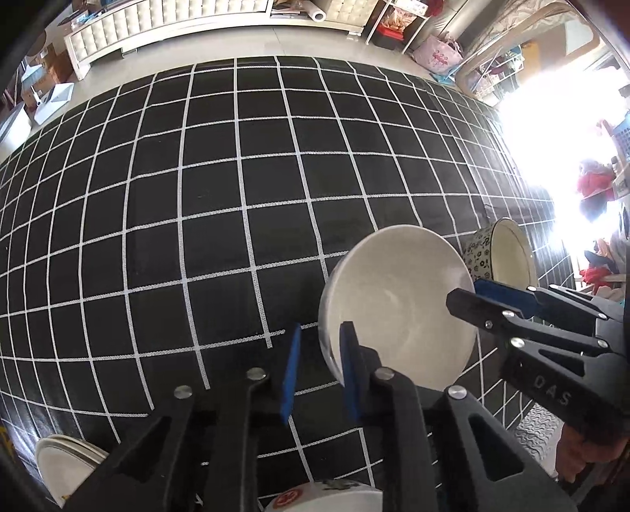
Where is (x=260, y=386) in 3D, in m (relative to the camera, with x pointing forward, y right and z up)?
(0.073, -0.020, -0.042)

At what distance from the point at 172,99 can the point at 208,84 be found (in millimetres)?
44

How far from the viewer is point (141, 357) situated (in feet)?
0.440

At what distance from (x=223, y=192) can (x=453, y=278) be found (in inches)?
7.34

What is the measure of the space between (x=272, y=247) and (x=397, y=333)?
0.115 m

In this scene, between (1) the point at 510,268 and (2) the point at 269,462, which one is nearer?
(2) the point at 269,462

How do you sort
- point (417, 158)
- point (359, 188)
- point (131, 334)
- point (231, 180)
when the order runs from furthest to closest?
1. point (417, 158)
2. point (359, 188)
3. point (231, 180)
4. point (131, 334)

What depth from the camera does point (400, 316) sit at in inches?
6.80

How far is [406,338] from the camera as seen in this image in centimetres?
17.0

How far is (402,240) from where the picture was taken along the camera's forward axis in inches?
5.88

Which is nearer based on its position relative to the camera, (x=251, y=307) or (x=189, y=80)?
(x=251, y=307)

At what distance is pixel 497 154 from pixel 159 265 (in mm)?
516

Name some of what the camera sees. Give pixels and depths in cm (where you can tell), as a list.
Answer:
- plain white bowl [398,303]: 17.3 cm
- white cabinet [165,23]

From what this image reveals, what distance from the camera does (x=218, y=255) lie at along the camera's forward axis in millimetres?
166

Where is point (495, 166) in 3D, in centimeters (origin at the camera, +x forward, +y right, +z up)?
(30.2, 30.0, 16.5)

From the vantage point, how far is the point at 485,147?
1.000 feet

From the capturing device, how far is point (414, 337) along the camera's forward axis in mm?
168

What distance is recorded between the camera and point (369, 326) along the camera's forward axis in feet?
0.554
